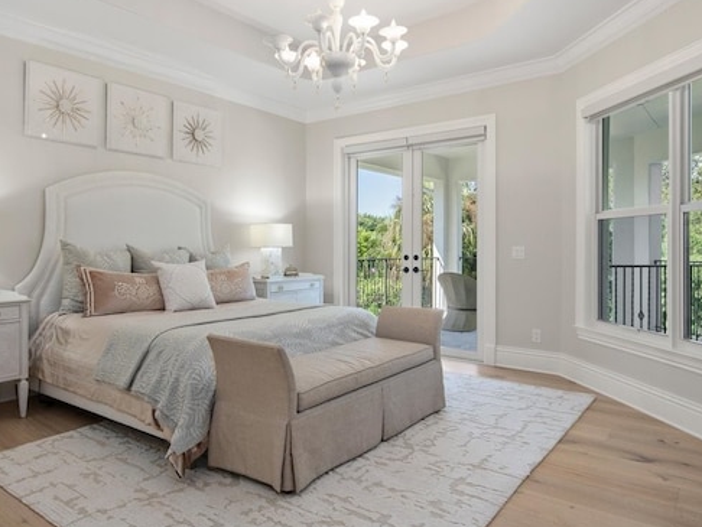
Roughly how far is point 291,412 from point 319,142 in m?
4.15

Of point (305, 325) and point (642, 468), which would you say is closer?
point (642, 468)

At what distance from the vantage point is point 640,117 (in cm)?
355

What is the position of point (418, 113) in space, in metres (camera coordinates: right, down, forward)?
(0.68, -1.52, 5.10)

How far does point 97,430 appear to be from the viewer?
3.05 meters

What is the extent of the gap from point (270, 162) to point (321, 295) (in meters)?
1.54

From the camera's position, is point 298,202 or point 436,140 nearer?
point 436,140

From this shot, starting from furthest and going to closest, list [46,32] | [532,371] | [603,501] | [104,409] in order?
[532,371]
[46,32]
[104,409]
[603,501]

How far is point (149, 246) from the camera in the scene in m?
4.31

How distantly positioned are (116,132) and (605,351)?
4169mm

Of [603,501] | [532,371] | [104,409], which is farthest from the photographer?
[532,371]

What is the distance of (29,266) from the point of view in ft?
12.0

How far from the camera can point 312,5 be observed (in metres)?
3.82

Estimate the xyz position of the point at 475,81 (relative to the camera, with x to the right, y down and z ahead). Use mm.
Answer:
(1157, -1691, 4688)

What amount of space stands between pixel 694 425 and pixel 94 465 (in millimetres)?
3266

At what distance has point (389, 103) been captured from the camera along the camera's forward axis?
528 cm

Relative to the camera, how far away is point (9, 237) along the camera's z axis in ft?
11.7

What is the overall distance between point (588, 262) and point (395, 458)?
91.7 inches

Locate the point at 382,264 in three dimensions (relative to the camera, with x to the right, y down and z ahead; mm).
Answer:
(334, 7, 5561)

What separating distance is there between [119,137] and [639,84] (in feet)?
12.7

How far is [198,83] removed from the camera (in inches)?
185

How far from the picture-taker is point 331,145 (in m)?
5.78

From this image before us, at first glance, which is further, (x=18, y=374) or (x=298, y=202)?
(x=298, y=202)
